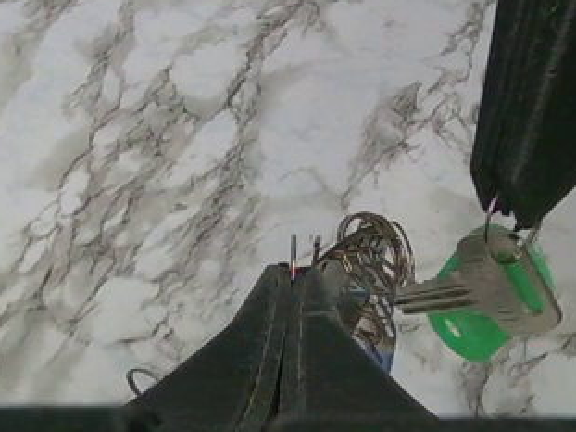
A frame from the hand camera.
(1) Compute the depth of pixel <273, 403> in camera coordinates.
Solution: Approx. 0.082 m
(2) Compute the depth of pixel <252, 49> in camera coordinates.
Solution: Approx. 0.531 m
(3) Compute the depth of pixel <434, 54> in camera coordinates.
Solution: Approx. 0.554 m
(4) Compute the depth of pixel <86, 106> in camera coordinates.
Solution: Approx. 0.477 m
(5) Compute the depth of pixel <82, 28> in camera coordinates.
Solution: Approx. 0.519 m
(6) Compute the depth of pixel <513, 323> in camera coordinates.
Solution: Approx. 0.151 m
